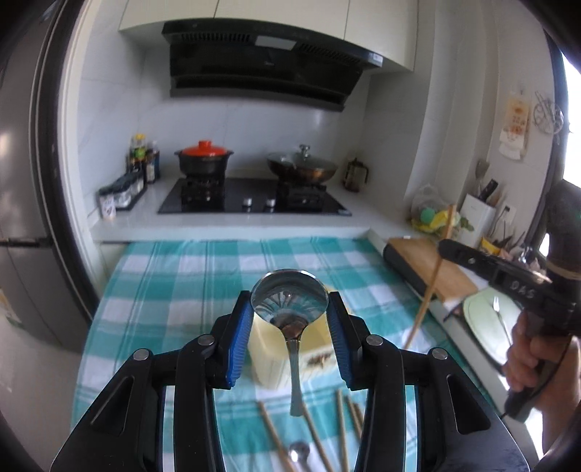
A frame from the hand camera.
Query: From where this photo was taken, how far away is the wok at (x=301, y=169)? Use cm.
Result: I'd estimate 82.1cm.
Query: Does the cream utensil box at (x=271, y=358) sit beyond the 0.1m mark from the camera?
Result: Yep
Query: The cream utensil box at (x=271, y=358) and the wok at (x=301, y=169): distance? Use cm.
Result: About 70.1cm.
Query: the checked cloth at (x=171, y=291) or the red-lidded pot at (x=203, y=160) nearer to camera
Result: the checked cloth
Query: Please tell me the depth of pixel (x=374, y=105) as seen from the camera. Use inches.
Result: Close to 40.3in.
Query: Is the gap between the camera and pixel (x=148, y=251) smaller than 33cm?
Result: Nope
